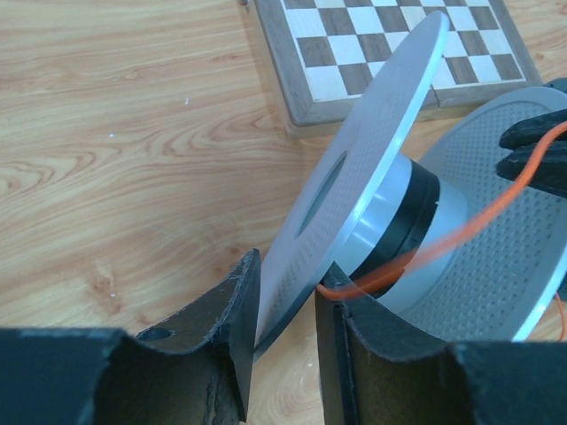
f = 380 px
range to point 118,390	33 mm.
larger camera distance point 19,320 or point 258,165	Point 258,165.
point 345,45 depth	341 mm.
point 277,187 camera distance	311 mm.
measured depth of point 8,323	239 mm.
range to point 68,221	265 mm.
